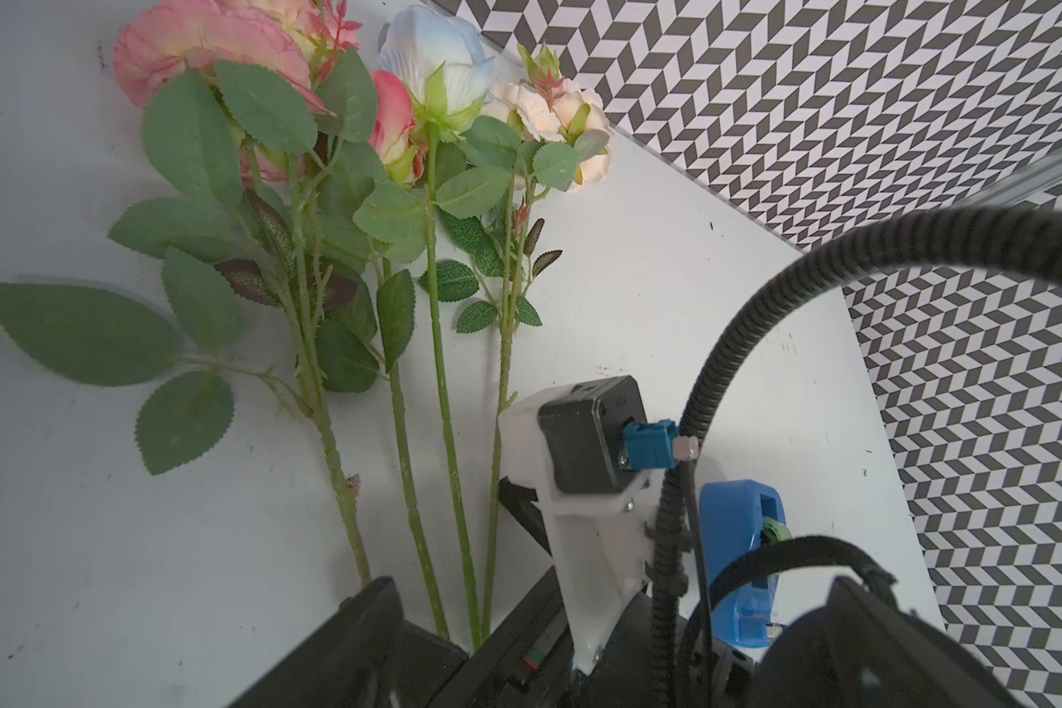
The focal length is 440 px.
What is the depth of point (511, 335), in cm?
32.1
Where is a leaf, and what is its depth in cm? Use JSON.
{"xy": [84, 330], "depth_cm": 18.3}
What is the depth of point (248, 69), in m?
0.187
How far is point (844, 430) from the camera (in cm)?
62.7
